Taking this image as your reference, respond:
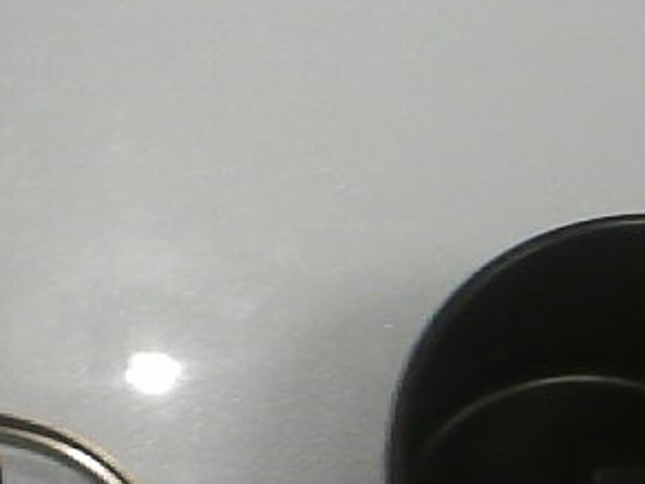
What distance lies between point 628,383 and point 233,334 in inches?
5.65

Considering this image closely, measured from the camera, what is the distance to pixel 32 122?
45.3 centimetres

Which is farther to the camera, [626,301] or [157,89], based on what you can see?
[157,89]

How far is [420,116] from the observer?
0.468m

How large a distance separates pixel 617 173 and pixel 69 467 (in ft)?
0.823

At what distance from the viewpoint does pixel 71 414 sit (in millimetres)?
377

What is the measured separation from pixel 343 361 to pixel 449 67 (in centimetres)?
15.9

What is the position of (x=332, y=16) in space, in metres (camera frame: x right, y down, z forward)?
(0.004, -0.103, 0.501)

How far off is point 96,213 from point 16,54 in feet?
0.314

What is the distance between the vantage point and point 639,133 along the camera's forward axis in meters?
0.470

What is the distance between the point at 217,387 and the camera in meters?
0.386

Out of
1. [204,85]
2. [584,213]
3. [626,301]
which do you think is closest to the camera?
[626,301]

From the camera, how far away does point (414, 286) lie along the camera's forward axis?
0.417 m

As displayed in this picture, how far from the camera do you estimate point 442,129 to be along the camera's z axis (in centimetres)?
46.5

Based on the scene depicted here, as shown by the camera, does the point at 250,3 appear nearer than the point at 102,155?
No

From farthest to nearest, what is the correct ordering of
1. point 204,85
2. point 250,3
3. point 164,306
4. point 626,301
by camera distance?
point 250,3, point 204,85, point 164,306, point 626,301

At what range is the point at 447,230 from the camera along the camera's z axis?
0.433m

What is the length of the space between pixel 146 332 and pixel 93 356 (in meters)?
0.021

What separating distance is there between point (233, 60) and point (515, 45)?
0.421 feet

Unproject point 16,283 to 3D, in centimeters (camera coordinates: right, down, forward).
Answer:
(-11.6, 1.6, 40.7)

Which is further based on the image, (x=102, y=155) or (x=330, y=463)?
(x=102, y=155)

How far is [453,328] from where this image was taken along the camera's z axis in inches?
12.23

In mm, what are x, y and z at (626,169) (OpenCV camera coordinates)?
(127, -30, 458)
